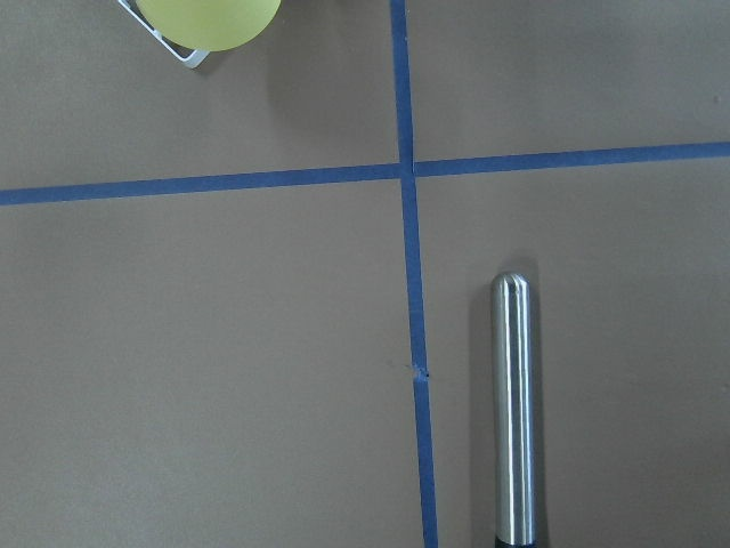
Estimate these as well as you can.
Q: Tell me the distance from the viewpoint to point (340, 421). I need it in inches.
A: About 14.1 in.
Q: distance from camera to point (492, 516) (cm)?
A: Point (492, 516) sits about 36.3 cm away.
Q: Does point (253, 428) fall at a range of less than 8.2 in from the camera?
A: No
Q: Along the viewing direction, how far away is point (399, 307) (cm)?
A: Its depth is about 35.4 cm.
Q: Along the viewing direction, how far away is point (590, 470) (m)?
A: 0.361 m or so.
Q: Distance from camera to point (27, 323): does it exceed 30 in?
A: No
